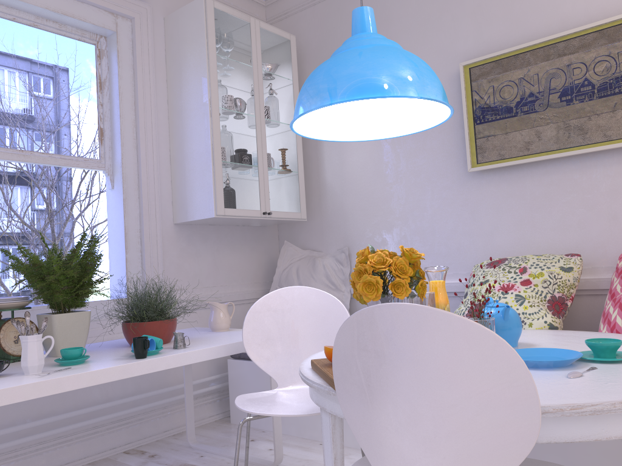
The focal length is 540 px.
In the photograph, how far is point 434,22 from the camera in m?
3.25

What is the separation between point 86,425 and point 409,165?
2.32 meters

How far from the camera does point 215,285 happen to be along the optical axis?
3.54 metres

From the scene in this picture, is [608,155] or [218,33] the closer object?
[608,155]

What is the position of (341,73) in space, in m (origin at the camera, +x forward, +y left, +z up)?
(1.68, -0.09, 0.50)

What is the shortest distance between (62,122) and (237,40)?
1.14 m

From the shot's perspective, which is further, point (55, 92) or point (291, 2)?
point (291, 2)

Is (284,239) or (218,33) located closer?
(218,33)

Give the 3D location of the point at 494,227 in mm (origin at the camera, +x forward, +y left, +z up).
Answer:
(3004, -1025, 29)

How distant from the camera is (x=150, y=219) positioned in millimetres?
3192

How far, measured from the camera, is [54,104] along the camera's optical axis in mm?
2960

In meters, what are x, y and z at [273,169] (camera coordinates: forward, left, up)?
(3.49, 0.24, 0.41)

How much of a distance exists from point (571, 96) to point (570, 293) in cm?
99

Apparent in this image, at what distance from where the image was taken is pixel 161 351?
2162 millimetres

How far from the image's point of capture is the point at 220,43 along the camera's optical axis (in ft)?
10.6

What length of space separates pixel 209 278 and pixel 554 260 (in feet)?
6.73

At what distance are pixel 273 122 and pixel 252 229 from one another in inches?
30.8

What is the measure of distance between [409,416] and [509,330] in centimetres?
79

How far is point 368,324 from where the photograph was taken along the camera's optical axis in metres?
1.05

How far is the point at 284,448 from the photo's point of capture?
276cm

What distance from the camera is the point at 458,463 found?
0.96m

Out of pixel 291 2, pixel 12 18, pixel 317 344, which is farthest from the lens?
pixel 291 2

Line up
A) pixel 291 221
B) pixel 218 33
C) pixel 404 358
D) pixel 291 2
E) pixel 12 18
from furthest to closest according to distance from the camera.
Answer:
pixel 291 2, pixel 291 221, pixel 218 33, pixel 12 18, pixel 404 358
